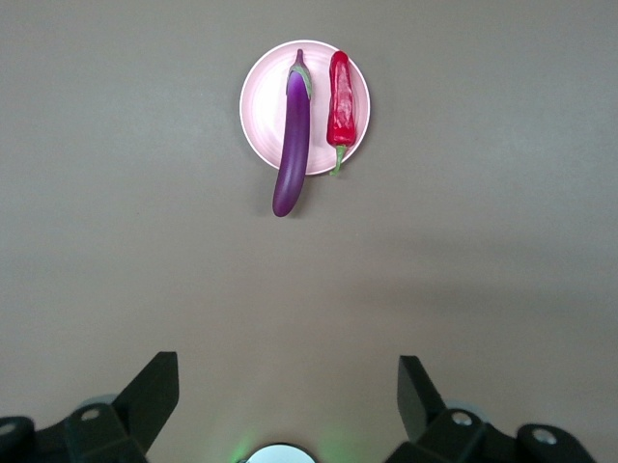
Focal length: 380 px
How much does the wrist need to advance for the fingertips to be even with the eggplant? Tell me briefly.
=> About 0.384 m, forward only.
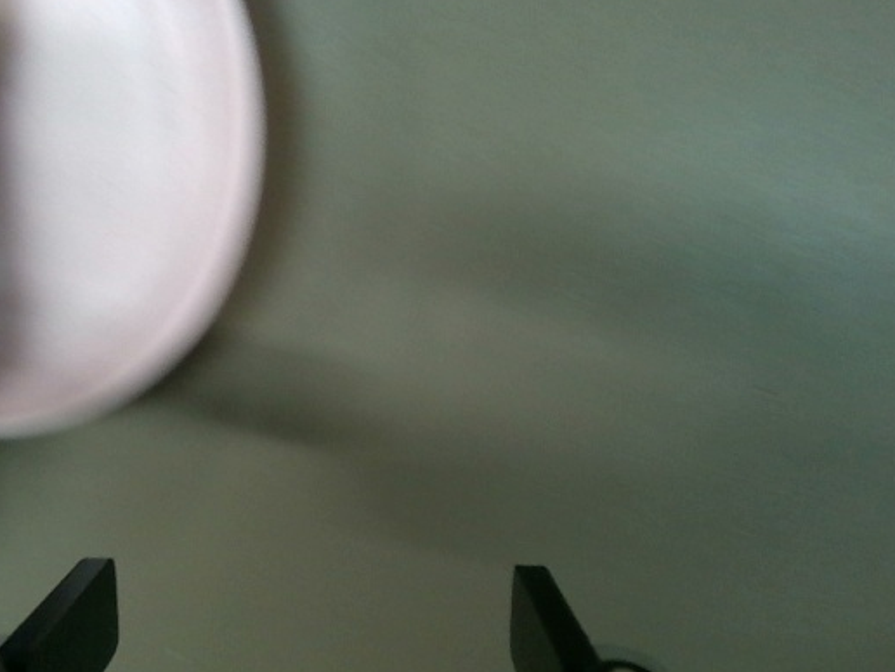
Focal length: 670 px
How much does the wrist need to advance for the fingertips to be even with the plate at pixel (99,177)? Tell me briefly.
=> About 0.058 m, forward only.
